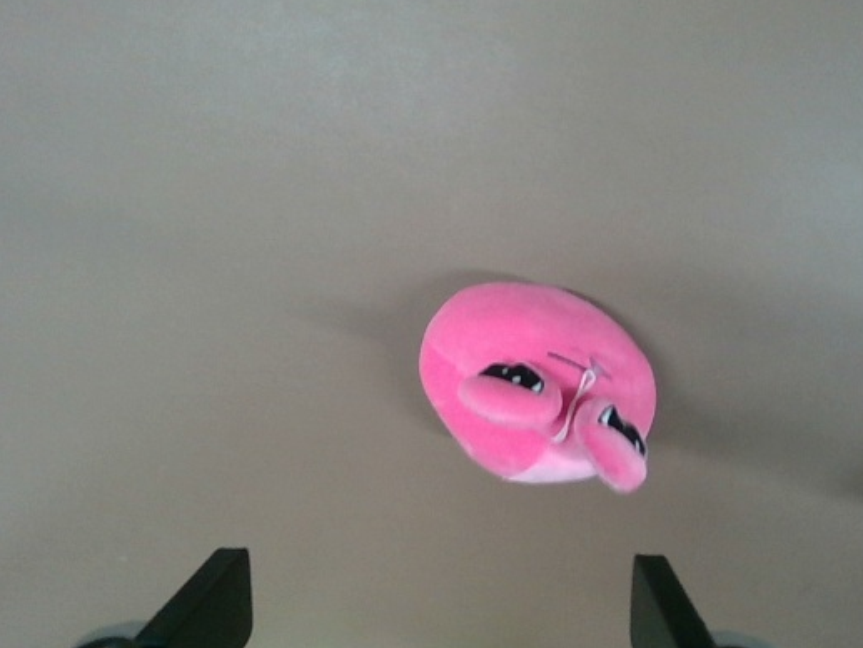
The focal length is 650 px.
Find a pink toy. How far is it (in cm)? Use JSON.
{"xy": [538, 383], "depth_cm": 39.0}
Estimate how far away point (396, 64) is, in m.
0.49
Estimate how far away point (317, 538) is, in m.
0.62
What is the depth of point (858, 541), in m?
0.57
